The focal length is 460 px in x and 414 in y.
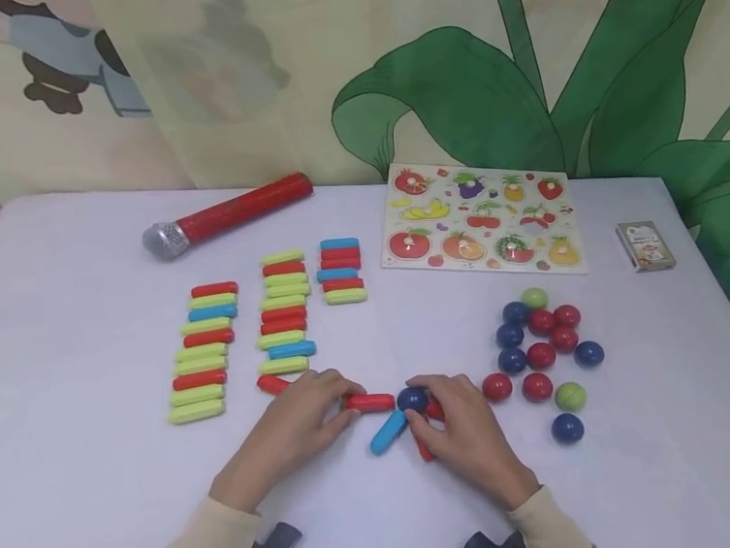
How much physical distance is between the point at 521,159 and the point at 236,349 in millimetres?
522

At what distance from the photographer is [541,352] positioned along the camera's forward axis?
53.0cm

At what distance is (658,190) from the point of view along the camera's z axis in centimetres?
69.1

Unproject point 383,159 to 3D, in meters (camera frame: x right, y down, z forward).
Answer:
(0.030, -0.201, 0.720)

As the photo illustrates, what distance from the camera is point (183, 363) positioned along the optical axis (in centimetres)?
56.4

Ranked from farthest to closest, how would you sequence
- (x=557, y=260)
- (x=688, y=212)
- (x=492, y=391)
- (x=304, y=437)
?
(x=688, y=212) > (x=557, y=260) > (x=492, y=391) > (x=304, y=437)

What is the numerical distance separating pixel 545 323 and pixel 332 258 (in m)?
0.298

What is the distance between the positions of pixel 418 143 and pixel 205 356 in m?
0.461

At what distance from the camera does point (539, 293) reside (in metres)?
0.574

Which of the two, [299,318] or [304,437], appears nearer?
[304,437]

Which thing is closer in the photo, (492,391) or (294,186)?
(492,391)

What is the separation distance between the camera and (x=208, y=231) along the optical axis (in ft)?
2.134

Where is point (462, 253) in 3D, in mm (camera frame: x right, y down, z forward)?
(140, -32, 641)

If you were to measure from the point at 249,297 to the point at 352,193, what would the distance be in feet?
0.748

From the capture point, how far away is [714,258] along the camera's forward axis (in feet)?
2.065

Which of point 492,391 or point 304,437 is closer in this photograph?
point 304,437

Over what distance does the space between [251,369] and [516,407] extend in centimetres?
31.0

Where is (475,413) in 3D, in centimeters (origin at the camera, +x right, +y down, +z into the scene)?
(11.0, 15.4, 44.8)

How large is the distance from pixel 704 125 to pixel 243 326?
0.721 metres

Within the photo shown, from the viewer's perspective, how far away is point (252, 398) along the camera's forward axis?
54.1cm

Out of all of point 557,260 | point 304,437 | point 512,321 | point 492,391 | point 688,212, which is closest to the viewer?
point 304,437

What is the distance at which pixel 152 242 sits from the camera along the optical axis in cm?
63.6

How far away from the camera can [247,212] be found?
2.204 ft
